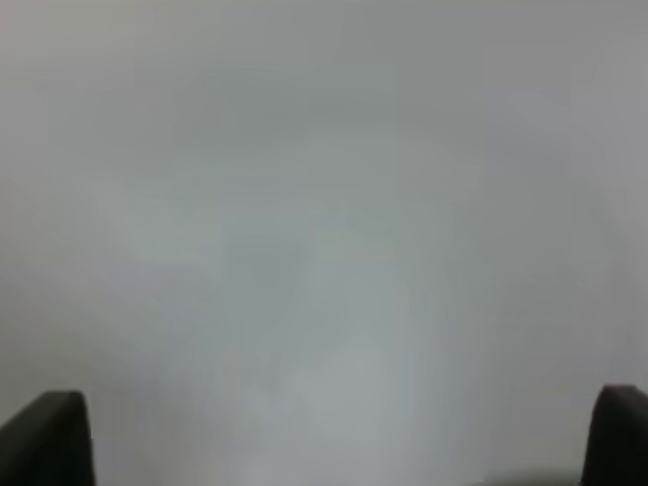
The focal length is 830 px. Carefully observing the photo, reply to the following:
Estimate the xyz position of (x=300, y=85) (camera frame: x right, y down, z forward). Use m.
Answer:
(-0.007, -0.047, 0.245)

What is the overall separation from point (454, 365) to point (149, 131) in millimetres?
129

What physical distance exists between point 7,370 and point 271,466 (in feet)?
0.315

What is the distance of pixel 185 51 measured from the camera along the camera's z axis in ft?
0.796

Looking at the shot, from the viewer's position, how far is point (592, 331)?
0.284 meters

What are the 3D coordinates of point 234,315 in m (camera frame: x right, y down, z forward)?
(-0.030, 0.024, 0.276)

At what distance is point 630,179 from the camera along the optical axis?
26.6 cm

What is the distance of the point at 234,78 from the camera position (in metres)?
0.246

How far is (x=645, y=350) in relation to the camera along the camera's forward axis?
286 mm

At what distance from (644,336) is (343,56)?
141 millimetres

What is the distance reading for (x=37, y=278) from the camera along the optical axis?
0.266 metres

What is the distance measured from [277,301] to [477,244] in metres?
0.068

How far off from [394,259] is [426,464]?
0.080m

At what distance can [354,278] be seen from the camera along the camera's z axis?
27.3cm

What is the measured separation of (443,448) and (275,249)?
9.5 cm

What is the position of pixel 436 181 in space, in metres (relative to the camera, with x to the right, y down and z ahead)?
(0.035, -0.019, 0.262)

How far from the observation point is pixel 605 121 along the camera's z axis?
0.848 feet

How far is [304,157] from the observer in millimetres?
256
